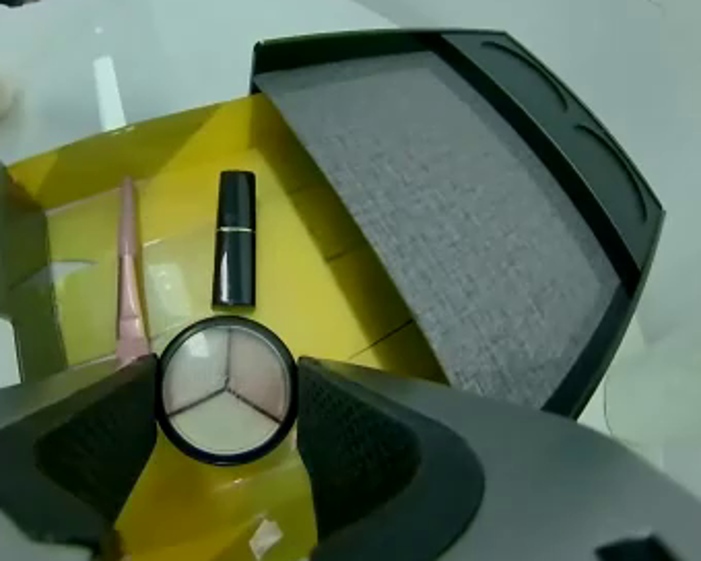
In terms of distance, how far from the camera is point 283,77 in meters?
0.14

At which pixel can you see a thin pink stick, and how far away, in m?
[124, 279], 0.124 m

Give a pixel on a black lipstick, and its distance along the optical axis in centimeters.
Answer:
(236, 236), 14.0 centimeters

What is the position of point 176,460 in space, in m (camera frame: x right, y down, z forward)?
(-0.068, 0.084, 0.118)

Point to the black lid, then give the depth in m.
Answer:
(460, 207), 0.144 m

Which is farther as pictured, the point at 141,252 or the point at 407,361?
the point at 407,361

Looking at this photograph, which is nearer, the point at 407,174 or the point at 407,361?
the point at 407,174

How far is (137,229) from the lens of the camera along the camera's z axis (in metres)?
0.14

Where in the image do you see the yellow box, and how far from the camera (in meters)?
(48, 215), 0.118 meters

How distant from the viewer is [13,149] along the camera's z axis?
0.12 metres

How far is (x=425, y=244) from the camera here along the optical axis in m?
0.13

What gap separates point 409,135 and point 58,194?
194 millimetres

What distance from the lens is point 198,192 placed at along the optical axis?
158 mm

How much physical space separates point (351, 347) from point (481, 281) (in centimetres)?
6.8

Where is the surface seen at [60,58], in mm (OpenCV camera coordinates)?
(-251, -200, 151)

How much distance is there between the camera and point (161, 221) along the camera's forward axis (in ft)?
0.48

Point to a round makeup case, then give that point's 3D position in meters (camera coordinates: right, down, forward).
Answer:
(225, 394), at (-0.040, 0.041, 0.101)

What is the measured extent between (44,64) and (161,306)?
0.887 feet

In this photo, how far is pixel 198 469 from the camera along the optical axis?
0.12 meters

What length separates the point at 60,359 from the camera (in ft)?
0.34

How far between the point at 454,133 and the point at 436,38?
0.296 feet

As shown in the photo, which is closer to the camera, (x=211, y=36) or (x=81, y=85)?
(x=81, y=85)
